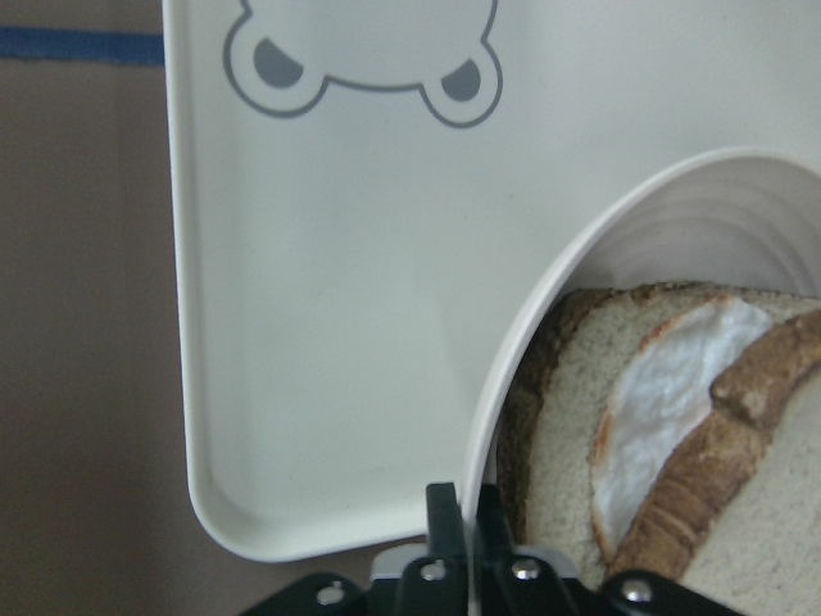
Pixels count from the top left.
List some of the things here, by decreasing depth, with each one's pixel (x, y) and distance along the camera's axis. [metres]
white tray: [370, 194]; 0.217 m
bread slice: [563, 381]; 0.164 m
fried egg: [662, 394]; 0.159 m
bread slice: [736, 506]; 0.158 m

